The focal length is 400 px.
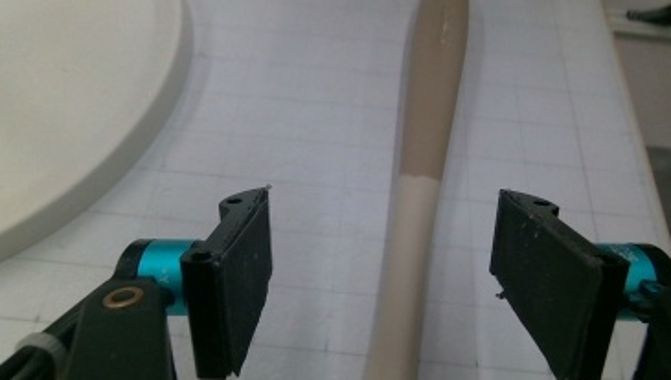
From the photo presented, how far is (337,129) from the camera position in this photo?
16.5 centimetres

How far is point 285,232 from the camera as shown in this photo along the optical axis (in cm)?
14.5

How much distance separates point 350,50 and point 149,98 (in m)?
0.088

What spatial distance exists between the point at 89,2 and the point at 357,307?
175mm

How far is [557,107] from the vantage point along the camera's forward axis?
0.564 ft

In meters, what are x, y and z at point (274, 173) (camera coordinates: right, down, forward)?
(-0.023, -0.006, 0.155)

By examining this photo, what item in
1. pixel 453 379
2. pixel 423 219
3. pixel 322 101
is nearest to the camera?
pixel 453 379

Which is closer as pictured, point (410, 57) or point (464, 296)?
point (464, 296)

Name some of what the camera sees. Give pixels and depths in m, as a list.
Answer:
- slotted spatula (423, 206): 0.150 m

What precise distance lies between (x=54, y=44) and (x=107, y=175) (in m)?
0.067

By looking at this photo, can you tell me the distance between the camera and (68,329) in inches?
2.68

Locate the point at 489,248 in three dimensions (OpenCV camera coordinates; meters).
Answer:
(0.056, 0.021, 0.143)

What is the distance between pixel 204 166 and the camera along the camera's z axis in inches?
6.16

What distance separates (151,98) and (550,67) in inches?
6.83

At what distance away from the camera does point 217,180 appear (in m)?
0.154

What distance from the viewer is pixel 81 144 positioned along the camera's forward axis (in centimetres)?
14.6

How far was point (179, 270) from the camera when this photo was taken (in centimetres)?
7.7

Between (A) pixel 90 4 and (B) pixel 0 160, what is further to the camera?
(A) pixel 90 4
